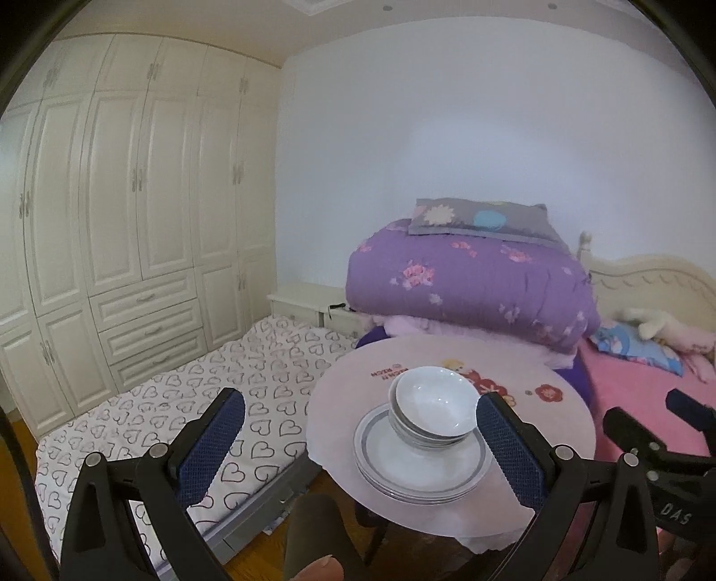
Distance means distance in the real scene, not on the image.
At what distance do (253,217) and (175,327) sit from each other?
1003 mm

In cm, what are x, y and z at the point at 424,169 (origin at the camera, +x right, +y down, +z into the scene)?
(39.5, -87.3, 152.6)

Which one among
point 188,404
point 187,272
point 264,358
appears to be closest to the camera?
point 188,404

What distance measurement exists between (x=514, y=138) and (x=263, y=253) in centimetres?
197.2

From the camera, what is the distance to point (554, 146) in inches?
42.54

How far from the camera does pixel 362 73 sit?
4.902 feet

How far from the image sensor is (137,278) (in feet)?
4.21

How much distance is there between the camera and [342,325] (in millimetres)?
1690

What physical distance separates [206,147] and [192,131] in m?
0.17

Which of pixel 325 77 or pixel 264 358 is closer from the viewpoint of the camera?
pixel 264 358

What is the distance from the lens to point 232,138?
160.3 centimetres

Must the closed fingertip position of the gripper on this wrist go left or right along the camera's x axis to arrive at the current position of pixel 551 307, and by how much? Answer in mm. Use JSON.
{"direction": "right", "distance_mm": 649}

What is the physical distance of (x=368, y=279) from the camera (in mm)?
1120

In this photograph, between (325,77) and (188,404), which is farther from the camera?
(325,77)

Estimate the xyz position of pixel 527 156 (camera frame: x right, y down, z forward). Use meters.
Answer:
(0.940, -0.877, 1.186)

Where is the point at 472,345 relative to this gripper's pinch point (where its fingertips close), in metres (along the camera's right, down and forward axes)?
(0.275, 0.045, 0.514)

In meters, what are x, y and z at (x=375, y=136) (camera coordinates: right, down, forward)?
(0.108, -1.174, 1.615)

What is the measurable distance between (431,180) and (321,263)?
1.01 m

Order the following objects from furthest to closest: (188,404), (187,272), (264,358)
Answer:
(187,272), (264,358), (188,404)

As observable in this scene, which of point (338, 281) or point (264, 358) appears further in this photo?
point (338, 281)

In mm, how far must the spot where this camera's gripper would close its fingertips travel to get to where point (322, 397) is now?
316

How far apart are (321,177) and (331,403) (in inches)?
74.41

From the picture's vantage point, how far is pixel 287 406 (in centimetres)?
102.3

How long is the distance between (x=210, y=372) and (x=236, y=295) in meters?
0.96

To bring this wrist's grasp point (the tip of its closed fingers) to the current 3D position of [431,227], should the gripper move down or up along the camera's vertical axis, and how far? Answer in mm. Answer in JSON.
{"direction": "up", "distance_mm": 408}

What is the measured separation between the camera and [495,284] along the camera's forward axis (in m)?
0.90

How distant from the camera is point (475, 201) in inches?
46.42
